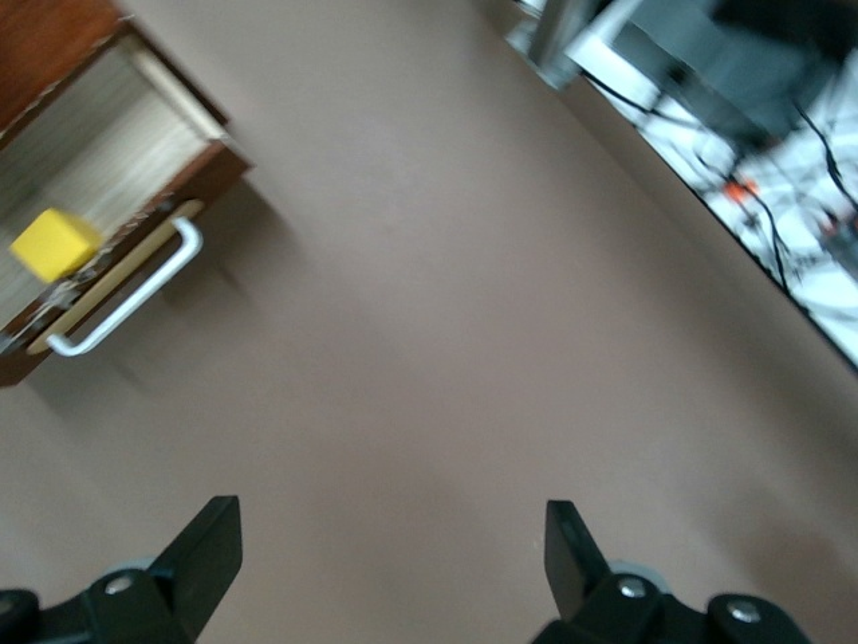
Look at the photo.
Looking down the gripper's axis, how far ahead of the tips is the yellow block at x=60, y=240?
29.6 centimeters
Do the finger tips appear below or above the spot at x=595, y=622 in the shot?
Above
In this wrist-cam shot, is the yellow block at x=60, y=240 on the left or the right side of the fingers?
Left
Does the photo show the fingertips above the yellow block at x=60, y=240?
No
